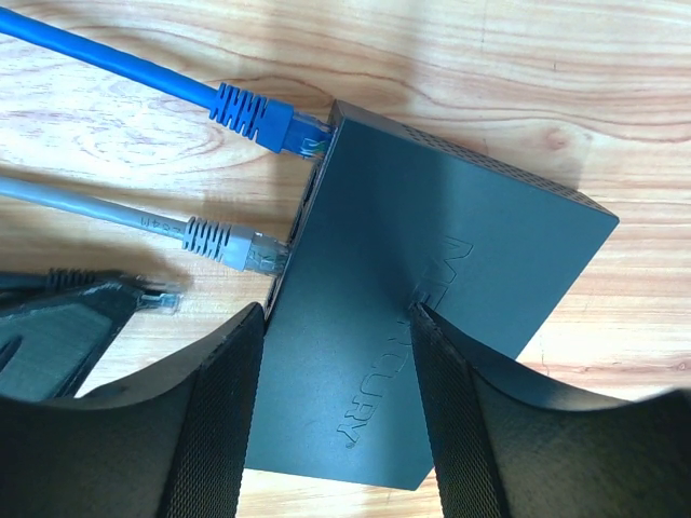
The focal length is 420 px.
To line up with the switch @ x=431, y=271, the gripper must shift right.
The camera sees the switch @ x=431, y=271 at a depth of 14.0 cm.
